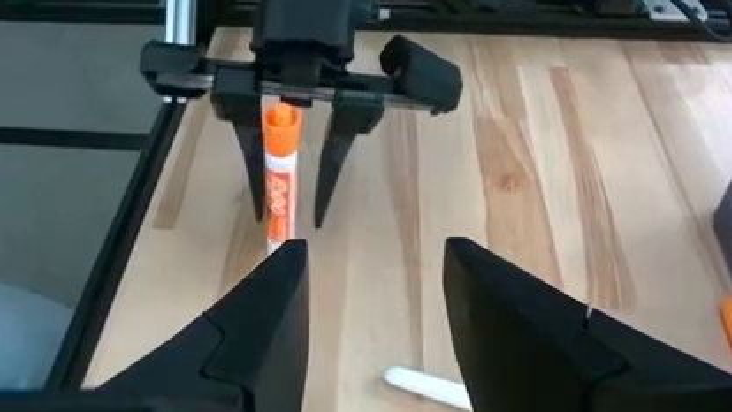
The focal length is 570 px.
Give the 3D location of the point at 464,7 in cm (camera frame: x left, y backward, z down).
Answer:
(-8.7, -51.3, -17.8)

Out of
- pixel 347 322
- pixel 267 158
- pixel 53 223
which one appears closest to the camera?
pixel 267 158

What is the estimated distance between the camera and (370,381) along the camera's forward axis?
0.318m

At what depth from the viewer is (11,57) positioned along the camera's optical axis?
176.5cm

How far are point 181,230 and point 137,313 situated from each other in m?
0.064

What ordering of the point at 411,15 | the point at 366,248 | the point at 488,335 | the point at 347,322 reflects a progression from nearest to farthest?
the point at 488,335 < the point at 347,322 < the point at 366,248 < the point at 411,15

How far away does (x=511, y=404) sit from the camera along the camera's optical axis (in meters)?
0.088

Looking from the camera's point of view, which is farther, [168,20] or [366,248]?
[168,20]

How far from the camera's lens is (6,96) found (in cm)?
164.5

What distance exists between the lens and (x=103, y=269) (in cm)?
35.5

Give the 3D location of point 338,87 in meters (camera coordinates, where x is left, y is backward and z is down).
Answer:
(0.016, -0.328, -0.068)

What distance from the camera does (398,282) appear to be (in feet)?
1.177

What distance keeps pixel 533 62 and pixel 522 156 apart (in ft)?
0.388

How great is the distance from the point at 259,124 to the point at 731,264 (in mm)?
303

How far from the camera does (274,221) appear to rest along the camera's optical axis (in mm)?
338

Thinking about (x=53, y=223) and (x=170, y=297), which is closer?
(x=170, y=297)

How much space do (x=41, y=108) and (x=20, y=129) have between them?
93mm

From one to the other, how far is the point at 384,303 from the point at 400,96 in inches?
4.84

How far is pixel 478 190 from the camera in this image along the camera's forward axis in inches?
16.10

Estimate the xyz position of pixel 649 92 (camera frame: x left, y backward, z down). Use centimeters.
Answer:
(-23.2, -48.0, -9.4)

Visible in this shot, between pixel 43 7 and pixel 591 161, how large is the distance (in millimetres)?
504

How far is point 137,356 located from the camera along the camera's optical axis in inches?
12.60

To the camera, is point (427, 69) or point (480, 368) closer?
point (480, 368)
